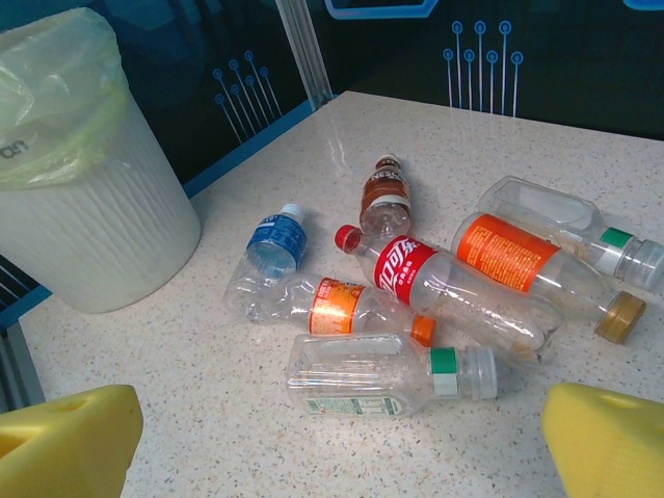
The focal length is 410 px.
* **which nearer the bin at <95, 218> or the surface at <573, 359>:** the surface at <573, 359>
* **the surface at <195, 80> or the surface at <485, 409> in front:** the surface at <485, 409>
* **the surface at <345, 439> camera distance:** 33.4 cm
* **the surface at <30, 23> depth from viewpoint:** 52.8 cm
* **the bin at <95, 218> to the surface at <248, 269> straight line:** 18.5 cm
* **range to the surface at <637, 24>:** 44.0 cm
* **Euclidean the surface at <485, 409>–the surface at <195, 80>:** 68.4 cm
* **distance camera to the surface at <248, 269>:** 42.8 cm
